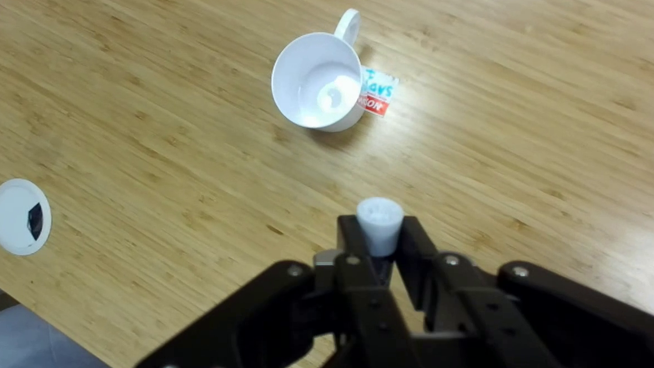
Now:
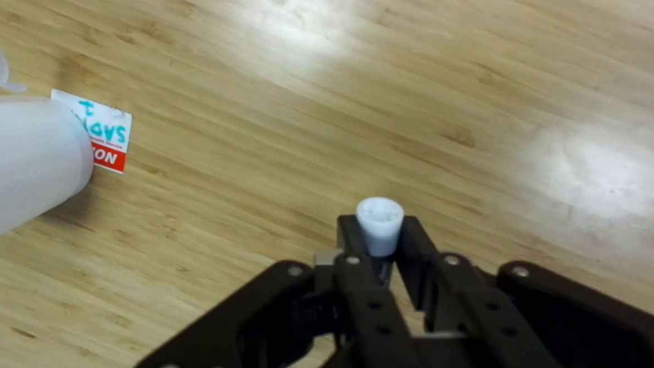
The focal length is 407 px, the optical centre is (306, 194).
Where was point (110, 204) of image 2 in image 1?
[367, 137]
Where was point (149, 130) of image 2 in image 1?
[408, 90]
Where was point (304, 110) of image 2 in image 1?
[518, 81]
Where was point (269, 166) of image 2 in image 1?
[487, 117]
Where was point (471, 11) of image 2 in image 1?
[636, 27]
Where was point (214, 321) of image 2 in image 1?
on the gripper
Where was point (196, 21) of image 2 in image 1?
[455, 26]
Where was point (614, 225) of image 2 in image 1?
out of view
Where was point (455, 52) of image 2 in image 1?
[624, 50]
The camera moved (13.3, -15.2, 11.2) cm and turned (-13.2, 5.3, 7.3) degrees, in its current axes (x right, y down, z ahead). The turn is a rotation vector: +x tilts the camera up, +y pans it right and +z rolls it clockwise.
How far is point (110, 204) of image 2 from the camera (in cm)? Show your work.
Match in image 1: (367, 137)
Lens distortion: small
Without the rotation = (367, 137) rotated by (13.2, -5.3, -7.3) degrees = (317, 32)
Shift in x = 317 − 110 = 207 px
Pixels from centre = 317 − 306 = 11 px
Depth = (focal length × move right − pixels from centre × move ahead) / shift = (407 × 13.3 − 11 × 11.2) / 207 = (5413.1 − 123.2) / 207 = 5289.9 / 207 = 25.6 cm
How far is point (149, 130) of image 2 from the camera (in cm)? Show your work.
Match in image 1: (408, 90)
Lens distortion: small
Without the rotation = (408, 90) rotated by (13.2, -5.3, -7.3) degrees = (355, -26)
Shift in x = 355 − 149 = 206 px
Pixels from centre = 355 − 306 = 49 px
Depth = (focal length × move right − pixels from centre × move ahead) / shift = (407 × 13.3 − 49 × 11.2) / 206 = (5413.1 − 548.8) / 206 = 4864.3 / 206 = 23.6 cm
